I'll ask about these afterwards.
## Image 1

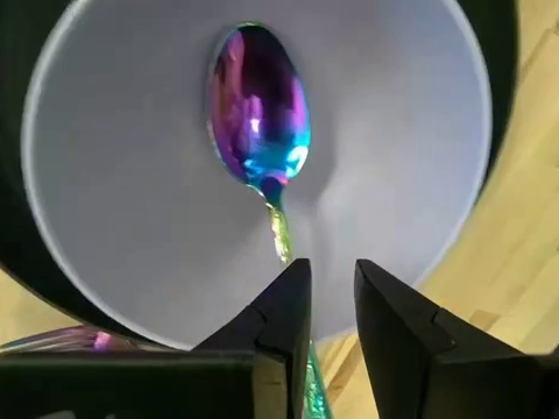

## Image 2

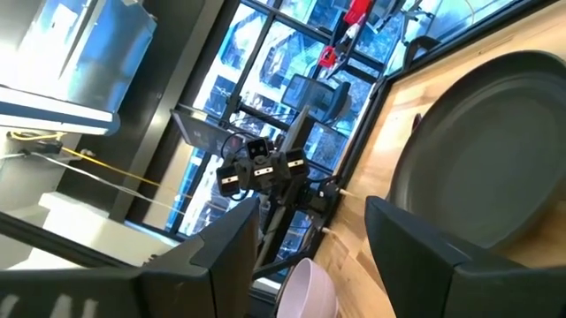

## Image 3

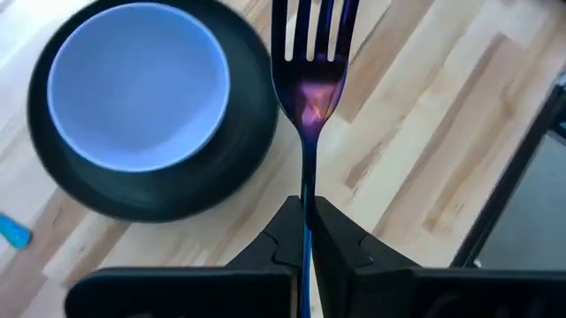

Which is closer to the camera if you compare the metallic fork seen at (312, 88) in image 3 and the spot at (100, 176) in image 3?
The metallic fork seen at (312, 88) in image 3.
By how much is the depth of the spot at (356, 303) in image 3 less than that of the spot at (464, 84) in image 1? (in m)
0.111 metres.
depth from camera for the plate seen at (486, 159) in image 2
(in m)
0.325 metres.
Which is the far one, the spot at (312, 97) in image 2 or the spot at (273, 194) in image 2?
The spot at (312, 97) in image 2.
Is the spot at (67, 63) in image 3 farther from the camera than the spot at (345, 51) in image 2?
Nope.
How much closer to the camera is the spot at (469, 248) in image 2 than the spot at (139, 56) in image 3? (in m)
0.208 metres.
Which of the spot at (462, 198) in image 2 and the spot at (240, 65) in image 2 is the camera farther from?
The spot at (240, 65) in image 2.
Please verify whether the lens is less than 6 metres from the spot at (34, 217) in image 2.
Yep.
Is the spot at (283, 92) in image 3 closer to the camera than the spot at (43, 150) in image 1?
Yep.
